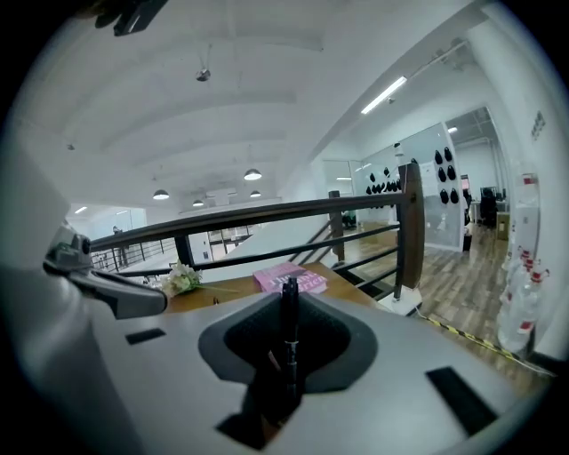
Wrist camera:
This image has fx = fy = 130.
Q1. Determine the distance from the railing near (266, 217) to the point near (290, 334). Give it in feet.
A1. 1.8

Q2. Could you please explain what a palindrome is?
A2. A palindrome is a word or phrase that reads the same forwards and backwards, such as "level".

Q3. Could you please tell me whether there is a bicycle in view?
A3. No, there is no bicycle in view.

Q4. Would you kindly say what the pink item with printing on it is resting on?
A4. The pink printed item is resting on a brown wooden surface.

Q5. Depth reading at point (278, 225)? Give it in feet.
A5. 7.2

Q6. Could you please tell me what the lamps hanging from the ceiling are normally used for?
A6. Lighting up the room

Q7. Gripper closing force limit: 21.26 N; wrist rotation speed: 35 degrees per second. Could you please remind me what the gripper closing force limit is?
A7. The gripper closing force limit is 21.26 N.

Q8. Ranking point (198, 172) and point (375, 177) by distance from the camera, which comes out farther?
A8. point (198, 172)

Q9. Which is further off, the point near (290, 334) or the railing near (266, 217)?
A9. railing

